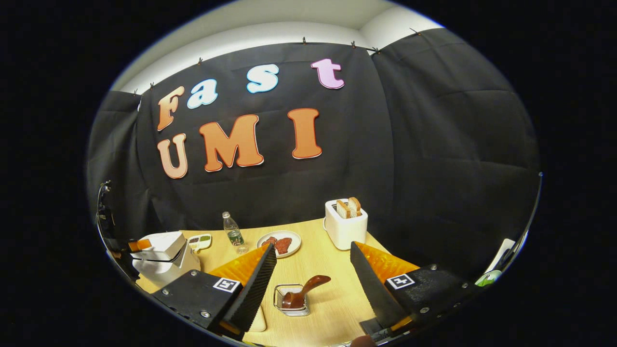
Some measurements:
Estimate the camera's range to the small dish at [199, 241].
61.1 centimetres.
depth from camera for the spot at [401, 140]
78.0 centimetres.
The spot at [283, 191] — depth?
84.5 centimetres.
